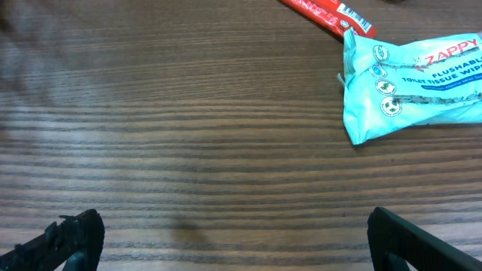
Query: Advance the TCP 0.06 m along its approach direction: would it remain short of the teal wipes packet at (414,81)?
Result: Yep
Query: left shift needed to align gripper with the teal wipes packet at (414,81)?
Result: Nope
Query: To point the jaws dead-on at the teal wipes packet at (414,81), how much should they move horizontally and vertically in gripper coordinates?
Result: 0.125 m right / 0.031 m up
